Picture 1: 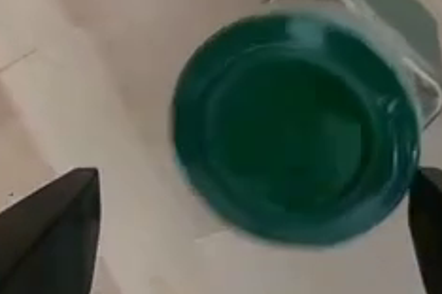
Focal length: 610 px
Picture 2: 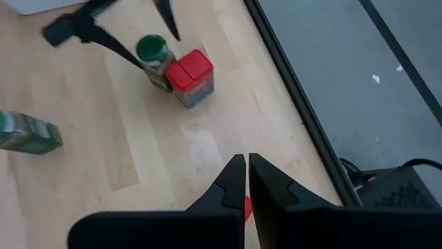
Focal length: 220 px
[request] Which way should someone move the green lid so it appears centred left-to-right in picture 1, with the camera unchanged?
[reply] left
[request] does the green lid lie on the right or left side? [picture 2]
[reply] left
